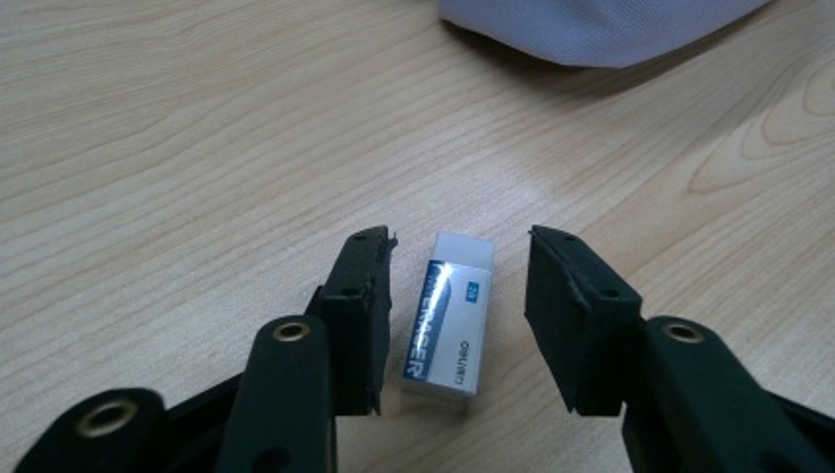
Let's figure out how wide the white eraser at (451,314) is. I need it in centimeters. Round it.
2 centimeters
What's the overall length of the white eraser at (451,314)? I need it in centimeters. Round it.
4 centimeters
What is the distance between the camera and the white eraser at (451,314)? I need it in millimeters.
108 millimeters
